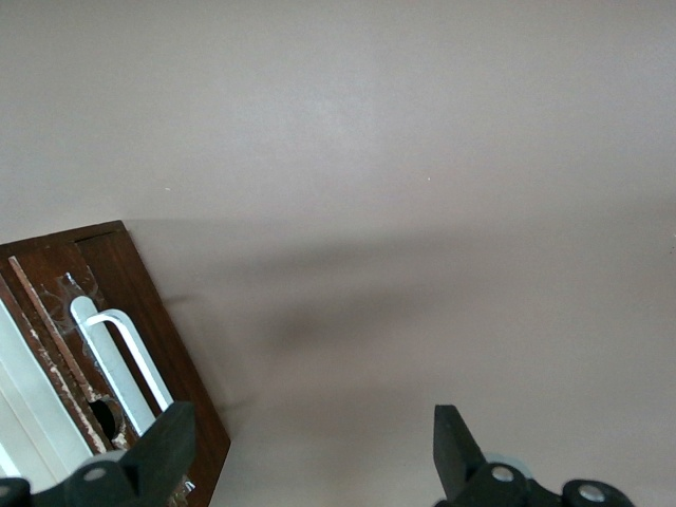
Need depth of the point at (597, 297) from the camera. (Unit: m) A rough figure will do. roughly 0.58 meters
I'd like to know which is nearer the camera: the point at (467, 402) or the point at (40, 346). the point at (40, 346)
distance from camera to the point at (280, 179)? (Unit: m) A rough figure will do. roughly 0.53 meters
How far does the point at (238, 226) lie from the point of view of this shot? (Unit: m) A rough figure will do. roughly 0.54 meters
